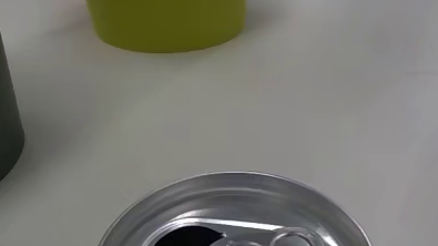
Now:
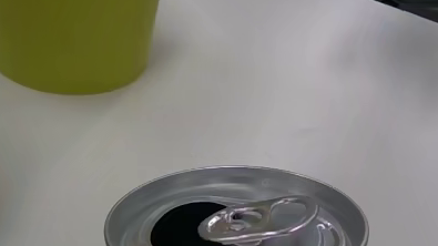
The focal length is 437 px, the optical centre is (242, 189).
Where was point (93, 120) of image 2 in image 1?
[178, 72]
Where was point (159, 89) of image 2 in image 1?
[250, 47]
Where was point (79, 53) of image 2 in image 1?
[165, 5]
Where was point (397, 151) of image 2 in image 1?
out of view
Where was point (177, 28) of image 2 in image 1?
[277, 2]
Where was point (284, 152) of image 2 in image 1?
[390, 93]
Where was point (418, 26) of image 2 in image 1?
out of view
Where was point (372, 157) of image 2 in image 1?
out of view
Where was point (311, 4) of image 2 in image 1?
out of view
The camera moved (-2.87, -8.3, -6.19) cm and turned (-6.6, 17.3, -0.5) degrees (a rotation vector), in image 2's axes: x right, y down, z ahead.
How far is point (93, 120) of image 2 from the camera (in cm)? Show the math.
Same point in image 1: (178, 72)
Lens distortion: small
Without the rotation = (178, 72) rotated by (6.6, -17.3, 0.5) degrees = (28, 0)
Parallax in y = 0 - 120 = -120 px
Pixels from centre = 0 - 189 = -189 px
Depth = (focal length · move down - pixels from centre · move ahead) / parallax = (437 · (-8.3) - (-189) · (-6.19)) / (-120) = (-3627.1 - 1169.91) / (-120) = -4797.01 / (-120) = 40.0 cm
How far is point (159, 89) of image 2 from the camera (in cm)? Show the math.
Same point in image 1: (250, 47)
Lens distortion: small
Without the rotation = (250, 47) rotated by (6.6, -17.3, 0.5) degrees = (113, -19)
Parallax in y = -19 - 89 = -108 px
Pixels from centre = -19 - 189 = -208 px
Depth = (focal length · move down - pixels from centre · move ahead) / parallax = (437 · (-8.3) - (-208) · (-6.19)) / (-108) = (-3627.1 - 1287.52) / (-108) = -4914.62 / (-108) = 45.5 cm
